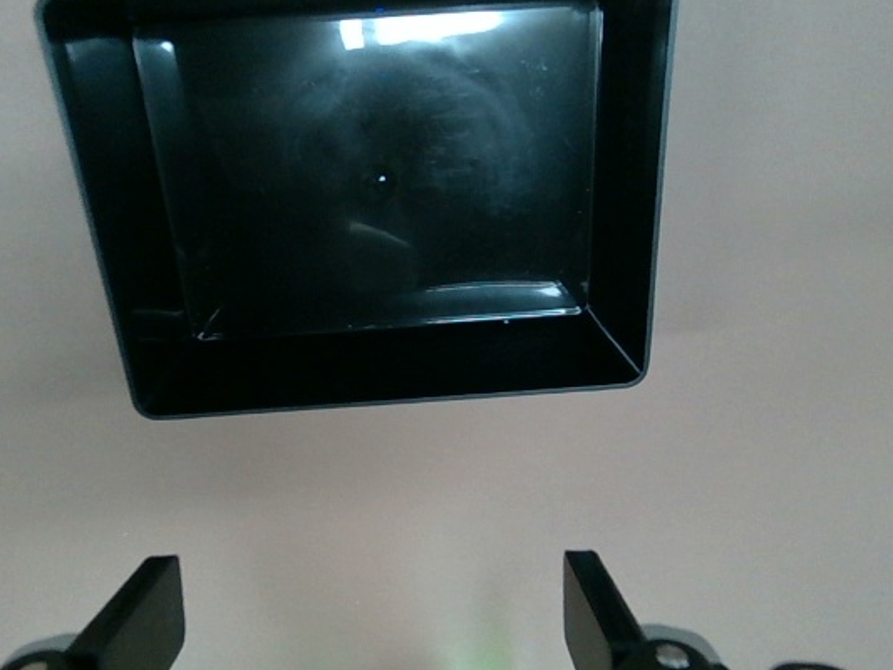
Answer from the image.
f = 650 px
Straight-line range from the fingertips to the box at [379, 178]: 33.6 cm.
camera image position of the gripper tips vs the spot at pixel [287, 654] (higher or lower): Higher.
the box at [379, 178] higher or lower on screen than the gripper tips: Higher.
